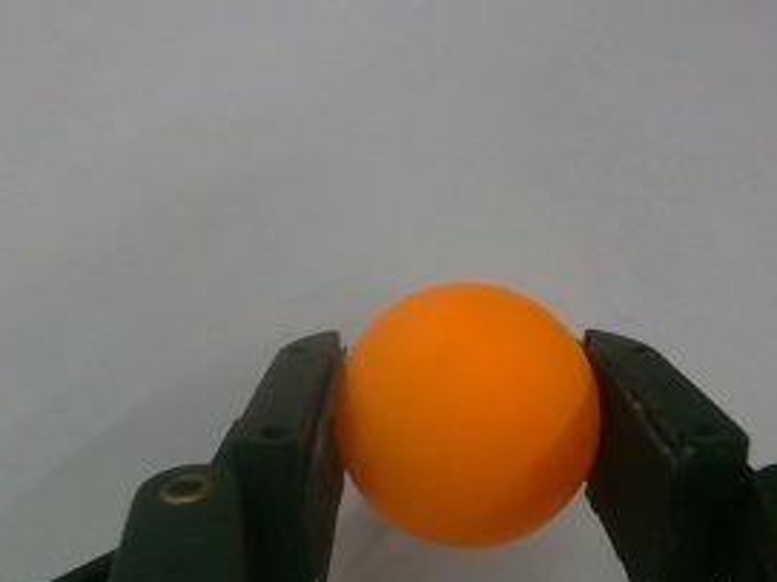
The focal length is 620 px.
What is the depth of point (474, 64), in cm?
23.2
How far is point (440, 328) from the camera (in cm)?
7.3
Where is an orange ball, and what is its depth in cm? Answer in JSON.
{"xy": [465, 411], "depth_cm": 6.9}
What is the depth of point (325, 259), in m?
0.171
